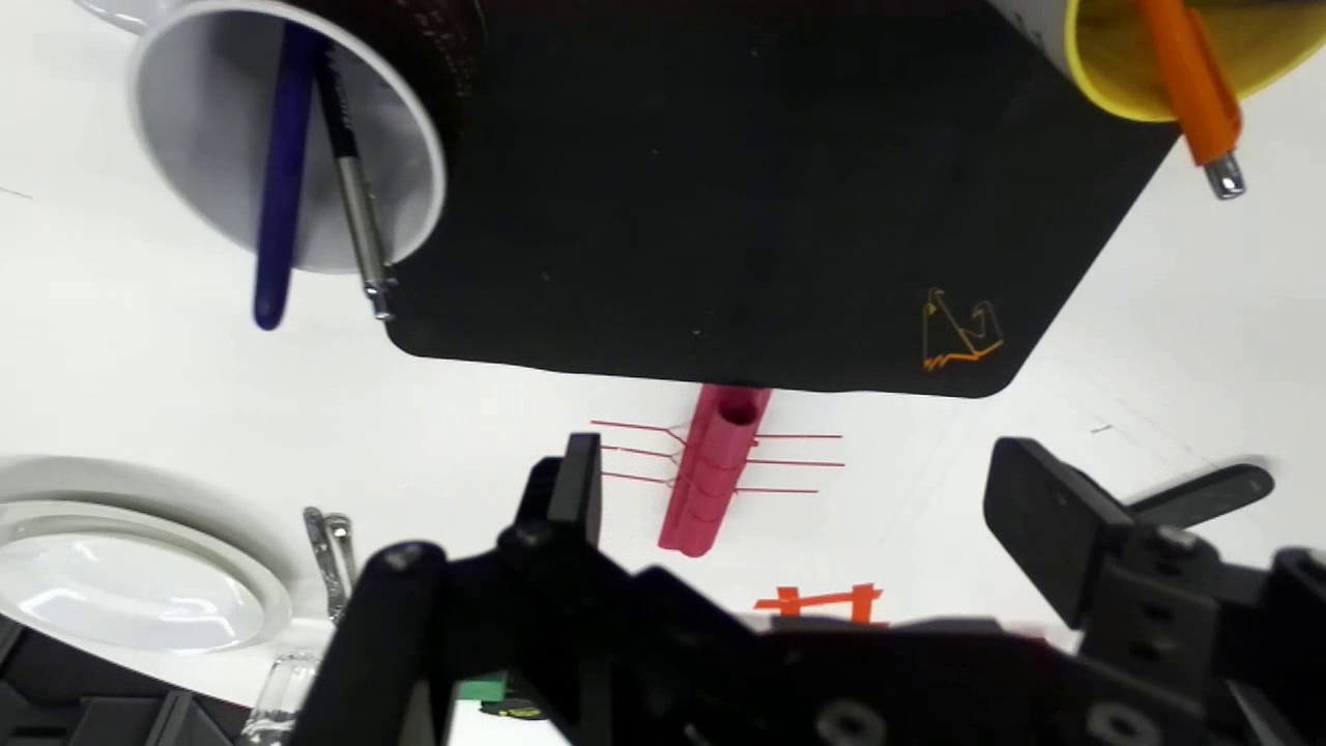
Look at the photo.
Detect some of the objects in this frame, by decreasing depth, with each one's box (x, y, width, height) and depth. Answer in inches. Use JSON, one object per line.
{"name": "clear glass", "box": [235, 651, 86, 95], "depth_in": 25.8}
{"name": "white plate", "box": [0, 500, 291, 154], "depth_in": 21.7}
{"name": "pink plastic tube", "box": [659, 384, 113, 173], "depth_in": 16.6}
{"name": "black mat", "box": [388, 0, 789, 397], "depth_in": 13.4}
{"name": "yellow mug", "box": [987, 0, 339, 121], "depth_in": 9.5}
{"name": "blue pen", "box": [253, 22, 73, 309], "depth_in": 9.4}
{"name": "black silver pen", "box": [317, 45, 76, 276], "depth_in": 9.2}
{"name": "white mug", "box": [77, 0, 368, 274], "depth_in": 8.8}
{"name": "orange pen", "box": [1135, 0, 111, 200], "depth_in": 8.0}

